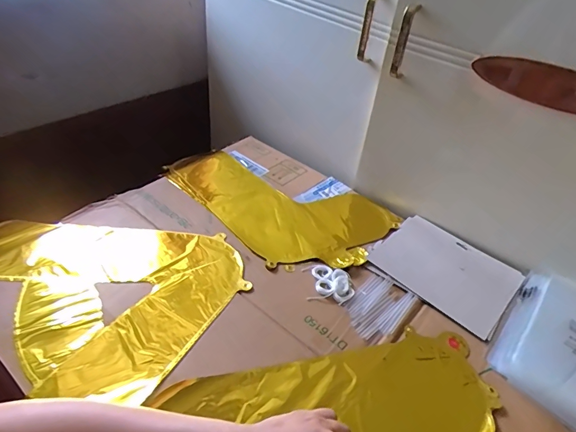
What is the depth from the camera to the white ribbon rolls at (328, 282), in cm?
57.6
